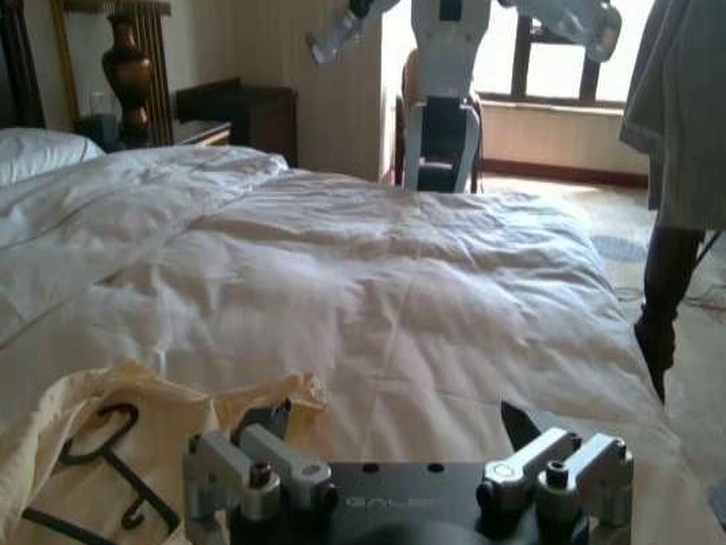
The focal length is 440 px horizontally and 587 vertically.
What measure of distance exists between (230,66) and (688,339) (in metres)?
3.188

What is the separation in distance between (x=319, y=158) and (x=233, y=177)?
2.046 meters

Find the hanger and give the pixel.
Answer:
(134, 481)

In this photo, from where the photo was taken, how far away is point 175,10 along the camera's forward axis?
108.77 inches

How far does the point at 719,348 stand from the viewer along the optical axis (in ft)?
5.871

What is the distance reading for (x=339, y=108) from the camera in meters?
3.328

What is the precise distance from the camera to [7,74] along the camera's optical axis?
5.777ft

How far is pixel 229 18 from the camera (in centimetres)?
333.6

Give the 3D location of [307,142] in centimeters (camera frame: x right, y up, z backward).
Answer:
(-43.1, 75.9, -343.4)

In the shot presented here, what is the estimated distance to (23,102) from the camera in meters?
1.818

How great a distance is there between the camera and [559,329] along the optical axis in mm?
782

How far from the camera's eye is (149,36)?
7.912 ft

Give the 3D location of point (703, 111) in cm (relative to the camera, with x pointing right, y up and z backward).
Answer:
(63.5, 22.6, -80.5)

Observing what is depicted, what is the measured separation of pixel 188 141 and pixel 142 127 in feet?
0.928

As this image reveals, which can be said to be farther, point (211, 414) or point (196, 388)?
point (196, 388)

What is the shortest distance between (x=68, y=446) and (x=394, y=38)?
3.265 m

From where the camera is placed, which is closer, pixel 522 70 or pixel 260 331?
pixel 260 331

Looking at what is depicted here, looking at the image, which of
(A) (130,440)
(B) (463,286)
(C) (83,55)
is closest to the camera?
(A) (130,440)
